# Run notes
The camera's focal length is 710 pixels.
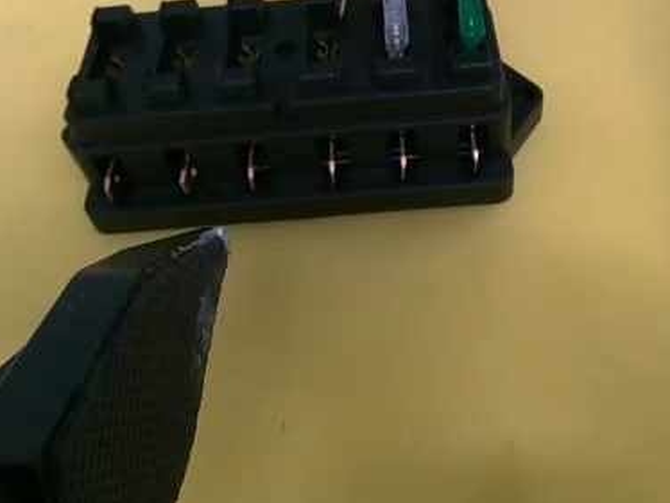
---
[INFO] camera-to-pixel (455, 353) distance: 13.5cm
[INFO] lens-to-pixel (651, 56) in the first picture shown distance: 17.2cm
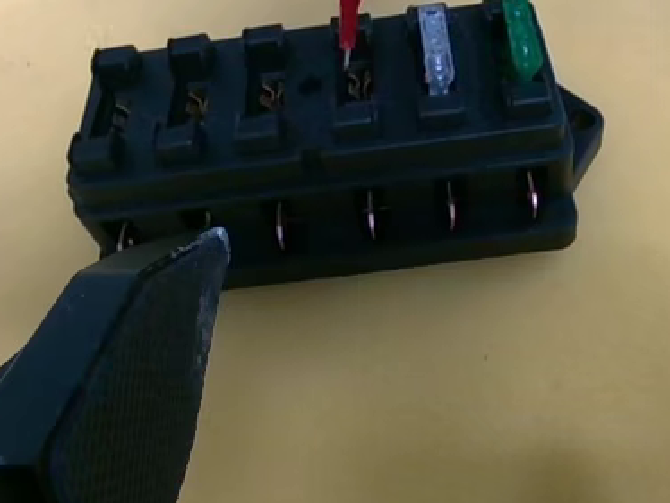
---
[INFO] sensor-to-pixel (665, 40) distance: 15.6cm
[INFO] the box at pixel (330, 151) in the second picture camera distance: 12.2cm
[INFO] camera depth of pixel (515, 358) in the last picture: 12.5cm
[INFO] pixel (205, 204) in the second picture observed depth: 12.9cm
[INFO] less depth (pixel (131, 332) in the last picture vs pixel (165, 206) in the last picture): pixel (131, 332) in the last picture
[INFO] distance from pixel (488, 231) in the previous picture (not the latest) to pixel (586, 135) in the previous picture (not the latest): 3.7cm
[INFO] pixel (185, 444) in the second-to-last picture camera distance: 8.8cm
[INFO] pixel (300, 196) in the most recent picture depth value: 12.7cm
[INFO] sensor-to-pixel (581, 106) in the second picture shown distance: 13.8cm
